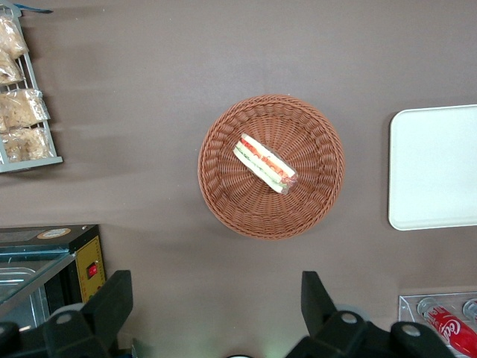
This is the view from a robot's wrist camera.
<question>In terms of actual size, which is smaller: the round reddish-brown wicker basket at column 223, row 201 or the sandwich?</question>
<answer>The sandwich.</answer>
<question>What is the camera-frame offset (left/right, up/down, forward/back) of the round reddish-brown wicker basket at column 223, row 201 relative to the sandwich at column 264, row 164?</question>
<answer>Left by 3.2 inches, then down by 2.9 inches, then forward by 3.4 inches.</answer>
<question>Horizontal position check: is the cream tray at column 432, row 168 right or left of the sandwich in the image?</question>
<answer>Right.</answer>
